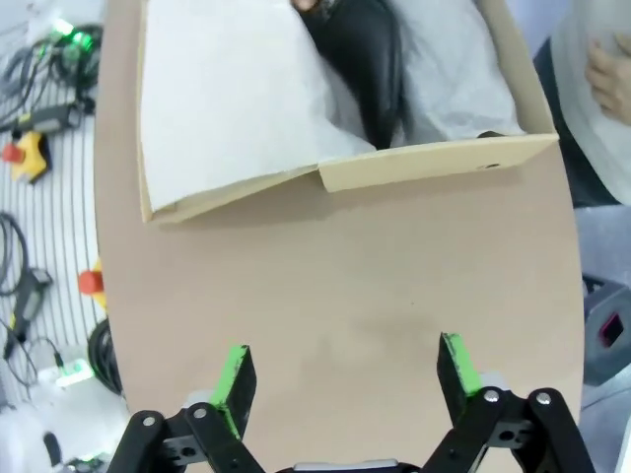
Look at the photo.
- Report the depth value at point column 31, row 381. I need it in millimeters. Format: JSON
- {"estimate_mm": 547}
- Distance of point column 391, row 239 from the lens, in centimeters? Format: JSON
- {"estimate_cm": 37.3}
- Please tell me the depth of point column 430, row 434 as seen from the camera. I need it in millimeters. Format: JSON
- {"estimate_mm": 361}
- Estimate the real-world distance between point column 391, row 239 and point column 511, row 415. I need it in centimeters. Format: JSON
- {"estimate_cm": 28.7}
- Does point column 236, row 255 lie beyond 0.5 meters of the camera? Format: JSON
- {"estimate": false}
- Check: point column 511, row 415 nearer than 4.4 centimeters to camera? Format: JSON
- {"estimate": false}
